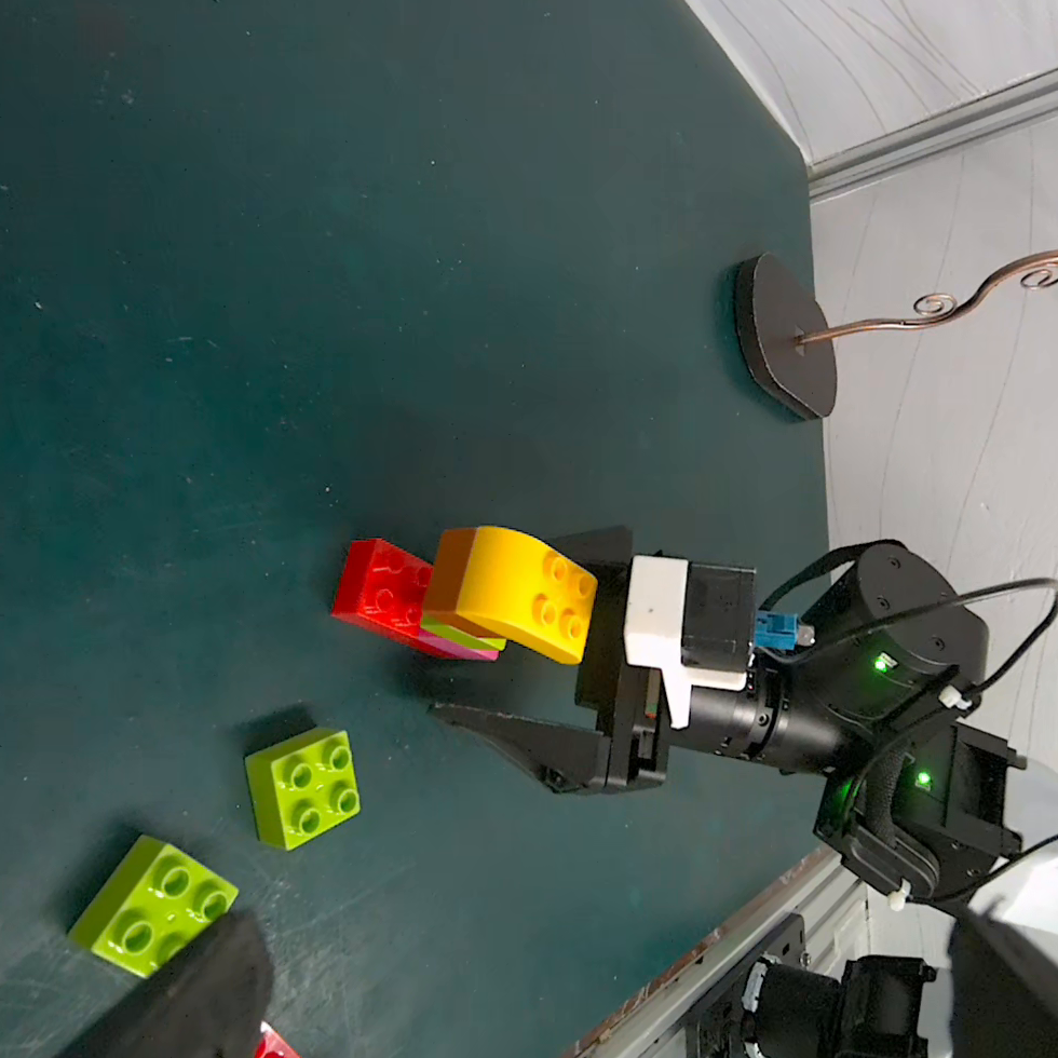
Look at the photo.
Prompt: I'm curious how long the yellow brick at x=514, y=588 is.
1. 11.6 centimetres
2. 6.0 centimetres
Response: 2

